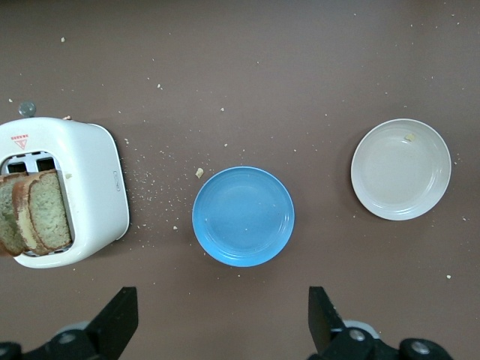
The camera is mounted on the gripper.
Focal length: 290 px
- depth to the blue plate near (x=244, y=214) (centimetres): 58.0
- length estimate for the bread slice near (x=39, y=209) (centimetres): 10.5
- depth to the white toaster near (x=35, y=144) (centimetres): 40.9
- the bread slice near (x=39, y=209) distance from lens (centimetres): 37.8
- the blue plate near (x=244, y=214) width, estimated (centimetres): 19.8
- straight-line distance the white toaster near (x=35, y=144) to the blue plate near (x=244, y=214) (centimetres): 36.2
